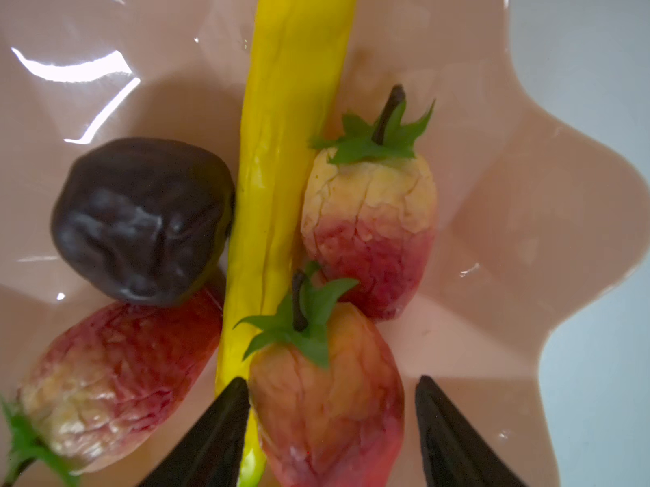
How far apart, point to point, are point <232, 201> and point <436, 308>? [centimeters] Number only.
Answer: 9.4
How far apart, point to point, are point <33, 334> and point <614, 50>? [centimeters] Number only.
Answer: 29.9
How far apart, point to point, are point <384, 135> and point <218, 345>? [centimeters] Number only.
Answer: 10.9
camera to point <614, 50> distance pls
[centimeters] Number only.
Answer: 13.0
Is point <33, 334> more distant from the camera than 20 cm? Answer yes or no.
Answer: No.
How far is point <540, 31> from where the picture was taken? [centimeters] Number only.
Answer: 12.8
